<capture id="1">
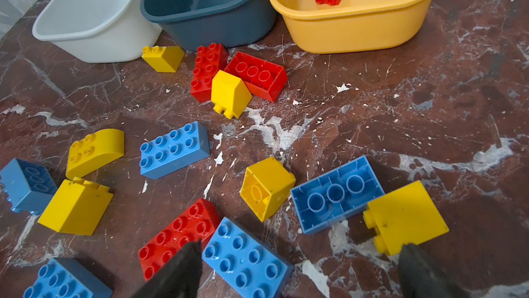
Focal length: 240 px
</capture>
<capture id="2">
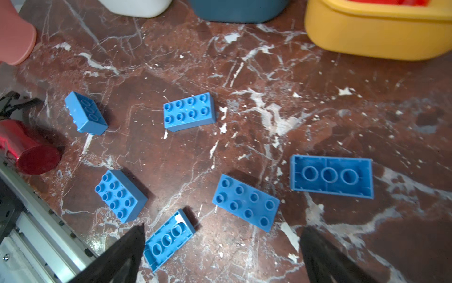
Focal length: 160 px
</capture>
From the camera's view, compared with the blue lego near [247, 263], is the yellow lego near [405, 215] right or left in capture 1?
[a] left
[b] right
[b] right
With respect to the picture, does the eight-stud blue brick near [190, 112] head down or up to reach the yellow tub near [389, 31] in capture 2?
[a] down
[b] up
[b] up
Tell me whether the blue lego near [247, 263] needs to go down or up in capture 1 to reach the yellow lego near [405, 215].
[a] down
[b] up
[b] up
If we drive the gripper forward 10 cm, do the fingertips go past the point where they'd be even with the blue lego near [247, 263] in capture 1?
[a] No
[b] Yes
[b] Yes
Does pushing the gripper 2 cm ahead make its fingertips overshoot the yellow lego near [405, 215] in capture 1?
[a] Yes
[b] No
[b] No
